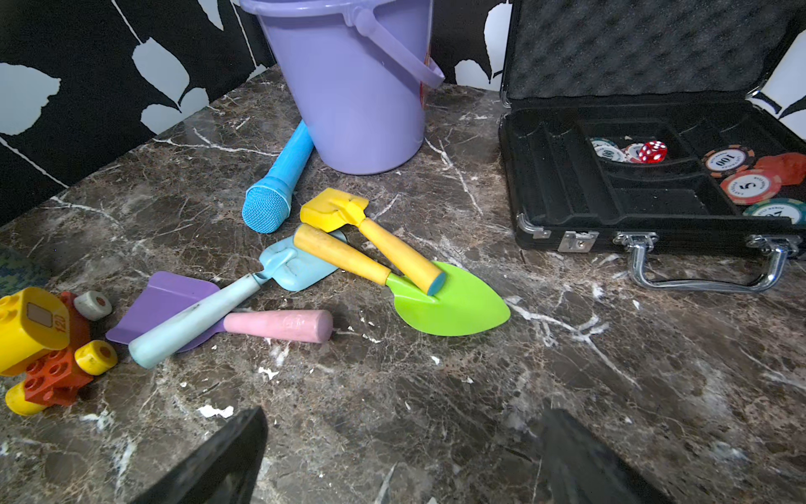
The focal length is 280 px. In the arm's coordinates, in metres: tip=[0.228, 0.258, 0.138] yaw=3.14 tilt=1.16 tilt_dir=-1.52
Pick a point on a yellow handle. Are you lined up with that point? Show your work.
Yellow handle: at (312, 240)
Where the gripper would land if it went straight down: (421, 466)
Error right in the image ~ -0.098 m
Error up in the image ~ 0.169 m
Image right, in the arm's axes = (cos(yaw), sin(yaw)) = (cos(3.14), sin(3.14)) = (-1.000, 0.002)
Image up, in the arm's axes = (-sin(yaw), cos(yaw)) = (-0.002, -1.000)
Move = error right * image right + error up * image up = -0.098 * (-1.000, 0.002) + 0.169 * (-0.002, -1.000) = (0.098, -0.169) m
Target = tip + move = (0.228, 0.258) + (0.098, -0.169) = (0.326, 0.089) m
Distance to move = sqrt(0.098**2 + (-0.169)**2) = 0.195 m
Lined up (within 0.02 m)? 0.195 >= 0.02, so no
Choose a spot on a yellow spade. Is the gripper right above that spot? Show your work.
Yellow spade: at (334, 208)
Where the gripper would land if it went straight down: (421, 466)
Error right in the image ~ -0.085 m
Error up in the image ~ 0.217 m
Image right, in the arm's axes = (cos(yaw), sin(yaw)) = (cos(3.14), sin(3.14)) = (-1.000, 0.002)
Image up, in the arm's axes = (-sin(yaw), cos(yaw)) = (-0.002, -1.000)
Move = error right * image right + error up * image up = -0.085 * (-1.000, 0.002) + 0.217 * (-0.002, -1.000) = (0.085, -0.217) m
Target = tip + move = (0.228, 0.258) + (0.085, -0.217) = (0.313, 0.041) m
Distance to move = sqrt(0.085**2 + (-0.217)**2) = 0.233 m
Lined up (within 0.02 m)? 0.233 >= 0.02, so no
